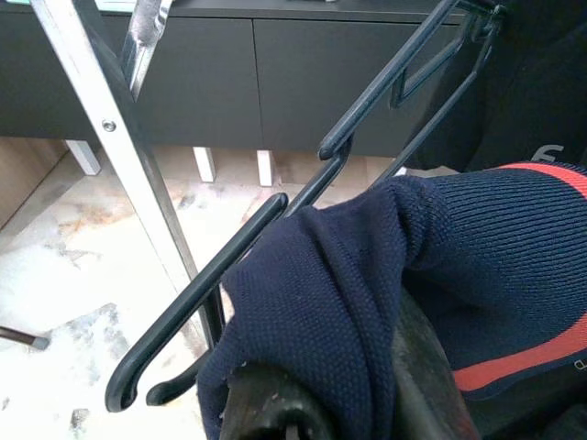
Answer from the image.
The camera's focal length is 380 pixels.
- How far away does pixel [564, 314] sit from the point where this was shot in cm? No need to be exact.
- around 8 centimeters
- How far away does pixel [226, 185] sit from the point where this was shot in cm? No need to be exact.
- around 117 centimeters
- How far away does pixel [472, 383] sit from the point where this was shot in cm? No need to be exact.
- around 9 centimeters
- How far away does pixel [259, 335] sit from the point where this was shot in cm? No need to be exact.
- around 6 centimeters
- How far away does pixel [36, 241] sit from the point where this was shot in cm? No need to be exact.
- around 102 centimeters
